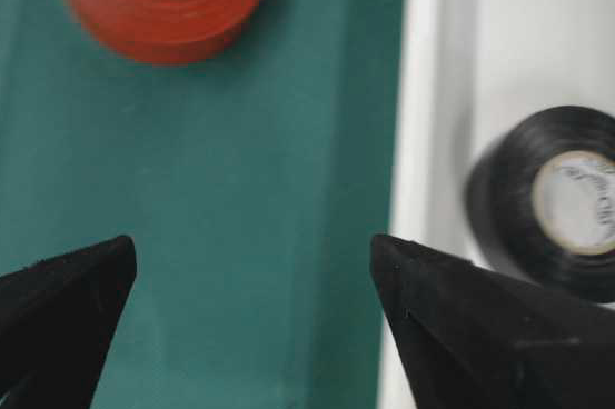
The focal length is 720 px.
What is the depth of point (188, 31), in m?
0.244
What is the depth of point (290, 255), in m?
0.254
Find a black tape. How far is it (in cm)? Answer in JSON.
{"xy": [517, 247], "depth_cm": 24.6}
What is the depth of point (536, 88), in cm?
27.9
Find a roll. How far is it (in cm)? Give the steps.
Pixel: (181, 23)
Endpoints: (71, 8), (254, 8)
Span in pixels = 254 - 71 = 183 px
True span ≈ 6.2 cm
Distance from the camera = focal length · true span / span in pixels = 720 · 6.2 / 183 = 24.4 cm
